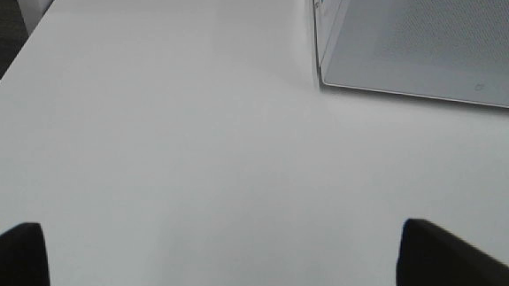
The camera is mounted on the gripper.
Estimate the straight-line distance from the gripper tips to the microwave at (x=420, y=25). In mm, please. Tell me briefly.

The microwave at (x=420, y=25) sits 426 millimeters from the gripper's fingertips.

